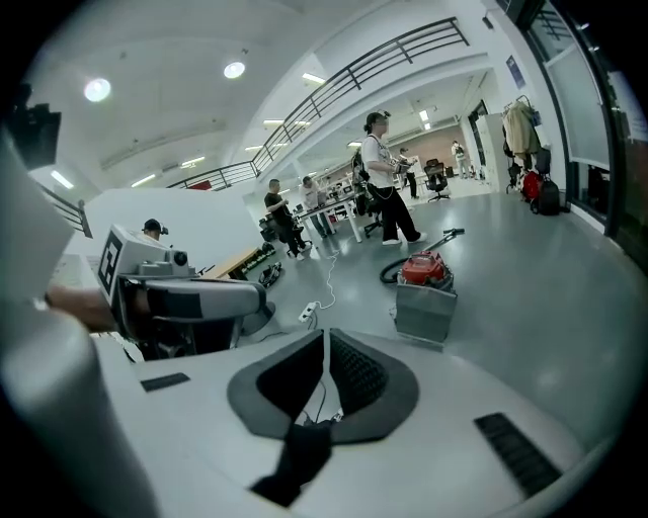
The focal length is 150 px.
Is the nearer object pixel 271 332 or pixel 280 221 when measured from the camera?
pixel 271 332

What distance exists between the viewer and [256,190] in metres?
6.344

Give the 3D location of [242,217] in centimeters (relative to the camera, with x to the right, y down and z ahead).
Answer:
(-244.9, -116.6, 412.1)

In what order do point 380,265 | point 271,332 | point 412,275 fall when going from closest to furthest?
point 412,275 → point 271,332 → point 380,265

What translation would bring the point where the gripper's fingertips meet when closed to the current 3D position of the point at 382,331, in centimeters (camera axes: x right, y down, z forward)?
(41.3, 48.5, 88.6)

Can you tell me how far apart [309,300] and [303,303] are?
0.077m

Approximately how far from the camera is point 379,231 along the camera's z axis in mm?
2735

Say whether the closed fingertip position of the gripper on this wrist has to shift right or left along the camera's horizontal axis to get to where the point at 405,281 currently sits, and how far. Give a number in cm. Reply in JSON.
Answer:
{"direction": "right", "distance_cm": 46.5}

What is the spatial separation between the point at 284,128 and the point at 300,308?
5.326m

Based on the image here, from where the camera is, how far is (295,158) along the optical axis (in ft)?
14.700

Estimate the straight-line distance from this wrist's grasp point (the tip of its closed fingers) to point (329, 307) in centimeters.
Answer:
143.3

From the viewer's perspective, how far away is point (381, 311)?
1.160 m

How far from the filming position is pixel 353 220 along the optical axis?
2.494 meters

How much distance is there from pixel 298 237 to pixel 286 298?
2.128 m

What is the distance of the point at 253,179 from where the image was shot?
244.27 inches

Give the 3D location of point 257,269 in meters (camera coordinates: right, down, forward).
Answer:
(-1.752, 0.343, 3.754)

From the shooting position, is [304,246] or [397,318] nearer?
[397,318]

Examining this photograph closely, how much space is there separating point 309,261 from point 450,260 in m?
2.162

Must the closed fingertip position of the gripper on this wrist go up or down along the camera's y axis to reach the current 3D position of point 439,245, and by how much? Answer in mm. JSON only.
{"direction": "up", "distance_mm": 182}

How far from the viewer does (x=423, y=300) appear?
2.145 ft

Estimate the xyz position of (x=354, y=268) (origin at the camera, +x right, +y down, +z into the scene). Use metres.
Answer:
(0.375, 0.156, 1.918)

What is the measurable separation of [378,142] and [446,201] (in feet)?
7.740

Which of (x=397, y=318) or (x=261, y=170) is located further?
(x=261, y=170)

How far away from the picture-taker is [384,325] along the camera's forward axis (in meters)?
1.031

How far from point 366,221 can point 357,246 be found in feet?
4.555

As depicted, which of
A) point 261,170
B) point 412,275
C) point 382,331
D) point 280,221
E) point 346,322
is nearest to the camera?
point 412,275

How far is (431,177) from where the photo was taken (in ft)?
11.070
